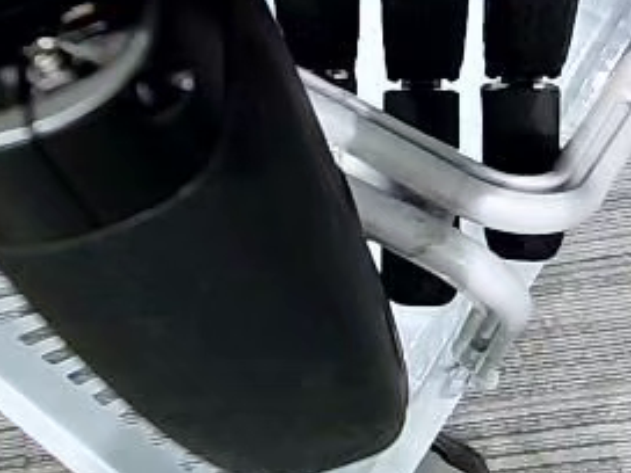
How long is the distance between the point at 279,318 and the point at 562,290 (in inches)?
21.78

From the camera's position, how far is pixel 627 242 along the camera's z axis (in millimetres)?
572

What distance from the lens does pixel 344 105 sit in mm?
101

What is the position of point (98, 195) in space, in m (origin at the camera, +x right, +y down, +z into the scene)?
(-0.016, -0.003, 0.054)

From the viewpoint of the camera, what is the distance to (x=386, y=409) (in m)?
0.084

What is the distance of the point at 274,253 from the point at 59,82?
2.3 centimetres

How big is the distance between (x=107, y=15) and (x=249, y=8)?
12mm

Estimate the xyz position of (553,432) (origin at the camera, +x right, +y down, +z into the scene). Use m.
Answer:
(0.194, 0.158, 0.569)

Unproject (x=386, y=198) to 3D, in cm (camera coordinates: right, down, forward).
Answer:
(1.0, -0.6, 10.1)

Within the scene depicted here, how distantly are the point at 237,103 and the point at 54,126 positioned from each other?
1.4 cm

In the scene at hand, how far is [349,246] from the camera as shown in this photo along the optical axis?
0.071m

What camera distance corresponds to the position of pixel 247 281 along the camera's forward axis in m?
0.064

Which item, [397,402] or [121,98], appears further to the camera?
[397,402]

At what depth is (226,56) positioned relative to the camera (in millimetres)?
55

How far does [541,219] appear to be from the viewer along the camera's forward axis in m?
0.101

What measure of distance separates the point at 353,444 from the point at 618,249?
54.9 centimetres

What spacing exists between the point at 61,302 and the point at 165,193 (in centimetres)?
1.4

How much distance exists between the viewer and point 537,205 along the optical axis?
0.100 meters

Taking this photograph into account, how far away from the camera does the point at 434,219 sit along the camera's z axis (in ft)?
0.335
